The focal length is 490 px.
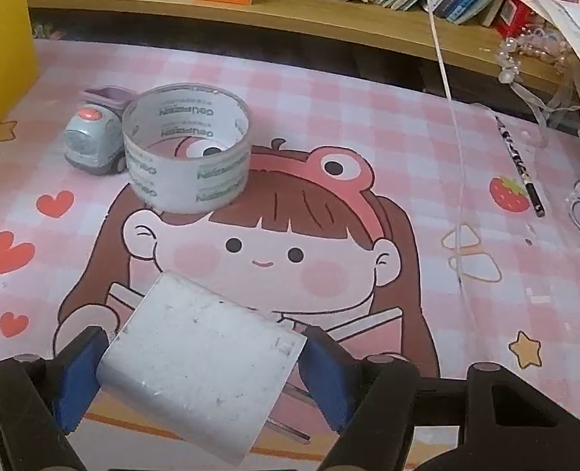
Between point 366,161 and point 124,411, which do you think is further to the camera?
point 366,161

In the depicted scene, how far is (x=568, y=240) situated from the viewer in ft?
1.12

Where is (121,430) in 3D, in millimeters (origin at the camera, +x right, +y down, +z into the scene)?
(-75, 92, 206)

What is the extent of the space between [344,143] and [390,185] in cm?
5.1

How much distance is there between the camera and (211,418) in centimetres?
11.4

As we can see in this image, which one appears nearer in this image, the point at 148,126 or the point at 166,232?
the point at 166,232

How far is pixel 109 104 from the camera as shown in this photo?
0.29 m

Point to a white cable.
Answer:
(436, 44)

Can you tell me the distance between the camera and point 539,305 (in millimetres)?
295

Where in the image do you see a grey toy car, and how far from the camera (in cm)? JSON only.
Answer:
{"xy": [93, 138], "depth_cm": 28.6}

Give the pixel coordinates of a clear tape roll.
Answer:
[186, 145]

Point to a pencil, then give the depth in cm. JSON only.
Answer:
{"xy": [520, 168], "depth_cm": 38.4}

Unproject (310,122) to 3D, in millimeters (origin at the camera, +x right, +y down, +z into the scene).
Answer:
(17, -89, 382)

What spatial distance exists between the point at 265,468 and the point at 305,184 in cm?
19.0

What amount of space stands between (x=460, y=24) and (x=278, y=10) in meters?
0.21

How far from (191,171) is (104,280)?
79 millimetres

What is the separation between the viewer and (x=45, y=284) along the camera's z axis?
24.8cm

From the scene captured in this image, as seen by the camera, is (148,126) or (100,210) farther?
(148,126)

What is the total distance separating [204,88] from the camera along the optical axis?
0.32m

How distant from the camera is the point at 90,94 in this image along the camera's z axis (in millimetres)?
295

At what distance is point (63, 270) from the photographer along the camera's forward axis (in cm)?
25.7
